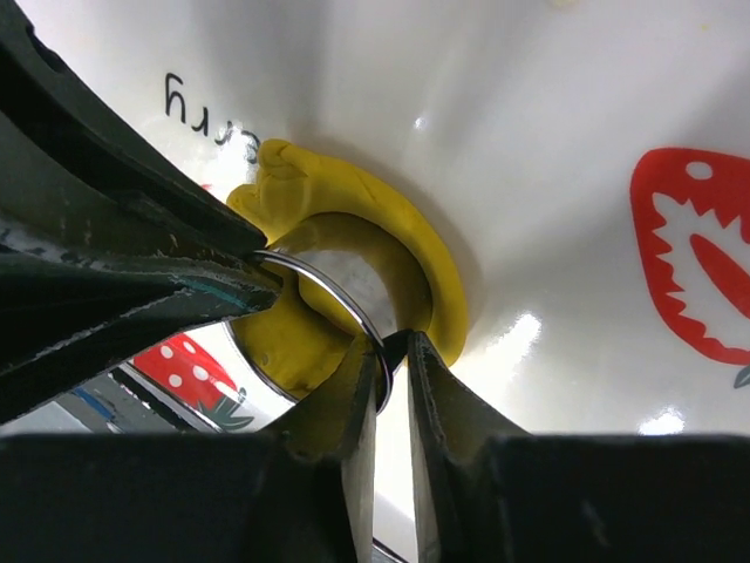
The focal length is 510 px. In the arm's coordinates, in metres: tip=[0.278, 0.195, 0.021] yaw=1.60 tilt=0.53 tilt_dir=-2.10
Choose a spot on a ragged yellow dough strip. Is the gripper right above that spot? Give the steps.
Ragged yellow dough strip: pixel (309, 184)
Going straight down, the gripper lands at: (421, 308)
Offset right in the image ≈ -0.032 m
Offset up in the image ≈ 0.039 m
Image right, in the arm's axes = (cos(yaw), sin(yaw)) = (cos(1.60), sin(1.60)) = (-0.029, 1.000)
Image up, in the arm's axes = (-sin(yaw), cos(yaw)) = (-1.000, -0.029)
Move = offset right × image right + offset up × image up = -0.032 × (-0.029, 1.000) + 0.039 × (-1.000, -0.029) = (-0.038, -0.033) m
Target = tip + move = (0.278, 0.195) + (-0.038, -0.033) = (0.240, 0.162) m
Distance to move = √((-0.038)² + (-0.033)²) = 0.050 m
Lined up (within 0.02 m)? 0.050 ≥ 0.02, so no
